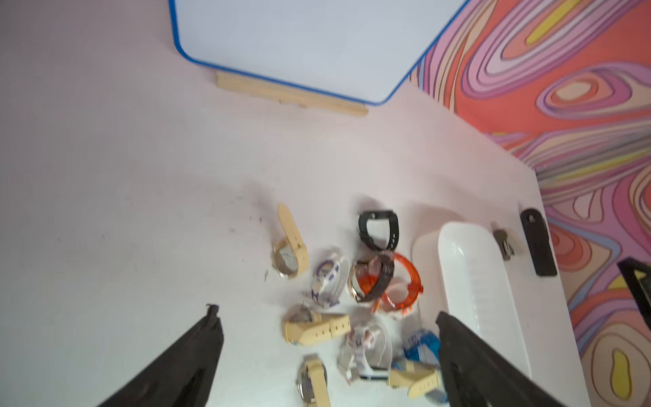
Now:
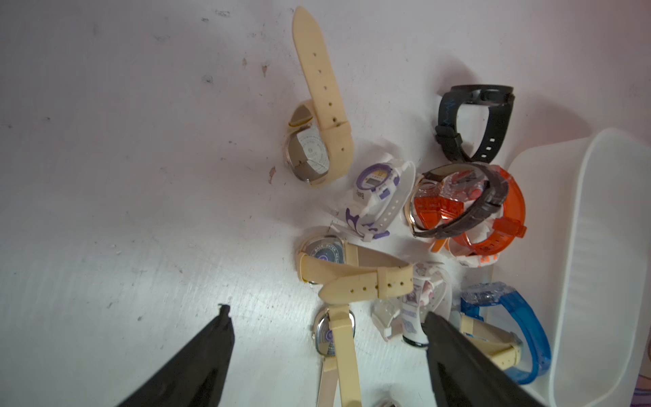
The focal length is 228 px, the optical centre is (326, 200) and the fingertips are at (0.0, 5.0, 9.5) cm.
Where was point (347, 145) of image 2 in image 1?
[305, 256]
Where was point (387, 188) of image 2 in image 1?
[332, 274]
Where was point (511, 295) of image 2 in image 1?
[426, 334]
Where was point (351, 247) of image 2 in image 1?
[317, 315]
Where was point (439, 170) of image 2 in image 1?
[363, 258]
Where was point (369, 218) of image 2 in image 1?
[326, 295]
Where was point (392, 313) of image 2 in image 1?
[349, 358]
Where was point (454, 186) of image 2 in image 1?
[374, 267]
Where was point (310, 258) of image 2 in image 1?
[292, 323]
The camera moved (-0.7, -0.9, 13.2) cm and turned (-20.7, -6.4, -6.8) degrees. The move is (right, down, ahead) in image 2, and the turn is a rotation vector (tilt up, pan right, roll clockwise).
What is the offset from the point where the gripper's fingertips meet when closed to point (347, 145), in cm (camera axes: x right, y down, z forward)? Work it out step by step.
Same point in image 1: (305, 256)
Lens distortion: small, but non-square pixels can throw off triangulation
Depth ≈ 11.6 cm
Right of the camera ≈ 1.1 cm
Down from the camera ≈ -2.6 cm
Offset = (right, down, depth) − fingertips = (1.1, -2.6, 11.6) − (0.0, 5.0, 9.5) = (1.1, -7.6, 2.1) cm
Between the fingers? no
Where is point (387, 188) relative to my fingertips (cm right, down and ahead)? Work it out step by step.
Same point in image 1: (332, 274)
Lens distortion: small
Corrected for the turn = (332, 274) rotated by (20.7, 6.4, 6.8) degrees = (353, 191)
Shift in x = 353 − 387 = -34 px
Pixels from centre = 353 − 326 = 27 px
Depth = (focal length × move right − pixels from centre × move ahead) ÷ shift = (228 × (-0.7) − 27 × 13.2) ÷ (-34) = (-159.6 − 356.4) ÷ (-34) = -516 ÷ (-34) = 15.2 cm
Right of the camera = (x − centre x) × depth ÷ focal length = (387 − 326) × 15.2 ÷ 228 = 4.1 cm
Down from the camera = (y − centre y) × depth ÷ focal length = (188 − 200) × 15.2 ÷ 228 = -0.8 cm
Offset = (right, down, depth) − fingertips = (4.1, -0.8, 15.2) − (0.0, 5.0, 9.5) = (4.1, -5.8, 5.7) cm
Between the fingers? no
